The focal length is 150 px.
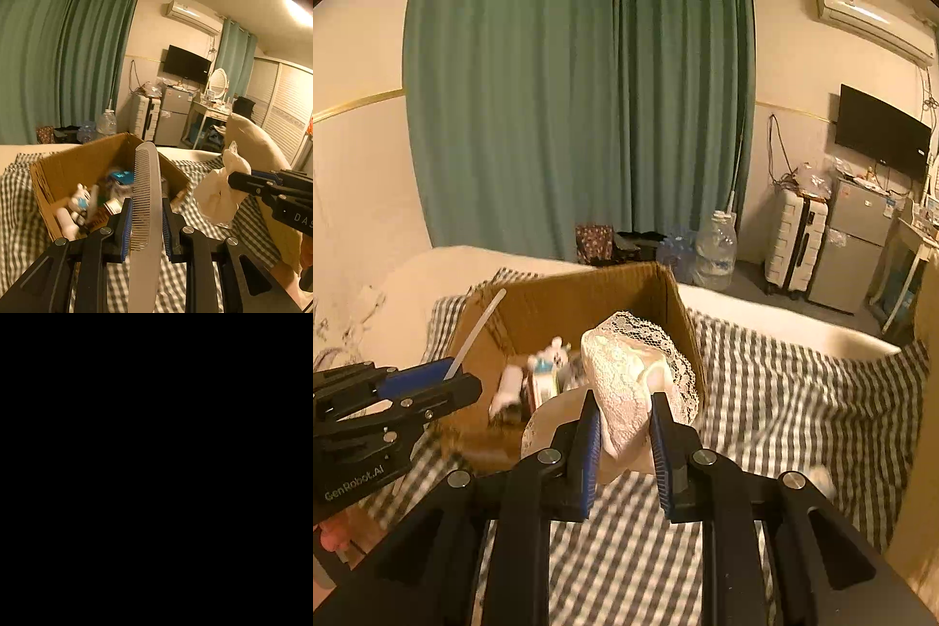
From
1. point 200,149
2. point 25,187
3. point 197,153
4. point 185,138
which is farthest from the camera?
point 185,138

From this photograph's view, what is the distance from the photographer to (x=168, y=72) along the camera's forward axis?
1847mm

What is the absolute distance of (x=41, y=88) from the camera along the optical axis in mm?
1178

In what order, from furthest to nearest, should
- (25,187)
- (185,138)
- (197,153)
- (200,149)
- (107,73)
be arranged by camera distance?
(185,138) → (200,149) → (107,73) → (197,153) → (25,187)

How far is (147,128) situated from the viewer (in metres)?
1.839

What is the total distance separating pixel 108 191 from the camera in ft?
1.114

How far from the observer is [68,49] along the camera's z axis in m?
1.313

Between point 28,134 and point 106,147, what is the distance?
4.040ft

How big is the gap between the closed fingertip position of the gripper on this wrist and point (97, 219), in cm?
15.6

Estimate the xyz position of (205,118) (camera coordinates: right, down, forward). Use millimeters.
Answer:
(683, -536, 1925)

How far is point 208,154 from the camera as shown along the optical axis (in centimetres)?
72.9

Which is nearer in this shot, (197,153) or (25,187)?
(25,187)

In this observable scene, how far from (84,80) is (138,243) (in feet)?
7.000

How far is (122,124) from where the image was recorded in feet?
6.975

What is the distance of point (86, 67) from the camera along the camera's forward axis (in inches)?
61.48

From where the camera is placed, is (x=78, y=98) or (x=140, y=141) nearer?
(x=140, y=141)

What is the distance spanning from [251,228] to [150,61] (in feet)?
6.915

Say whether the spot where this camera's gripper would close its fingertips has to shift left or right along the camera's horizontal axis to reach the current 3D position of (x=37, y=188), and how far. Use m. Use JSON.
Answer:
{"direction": "left", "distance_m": 0.190}

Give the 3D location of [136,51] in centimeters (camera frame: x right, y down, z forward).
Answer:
(-24.0, -142.7, 162.9)

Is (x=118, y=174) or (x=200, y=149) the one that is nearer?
(x=118, y=174)

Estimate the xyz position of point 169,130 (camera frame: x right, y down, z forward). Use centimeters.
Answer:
(17.6, -35.0, 194.9)

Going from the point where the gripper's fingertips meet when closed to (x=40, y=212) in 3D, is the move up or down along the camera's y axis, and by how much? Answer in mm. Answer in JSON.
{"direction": "down", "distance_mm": 34}

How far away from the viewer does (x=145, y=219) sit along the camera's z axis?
10.9 cm

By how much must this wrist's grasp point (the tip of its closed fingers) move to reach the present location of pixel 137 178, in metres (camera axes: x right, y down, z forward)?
(-0.007, -0.022, 0.004)

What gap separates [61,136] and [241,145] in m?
1.863

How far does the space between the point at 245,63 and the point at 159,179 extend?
3.009 m

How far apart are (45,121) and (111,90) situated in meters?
0.993
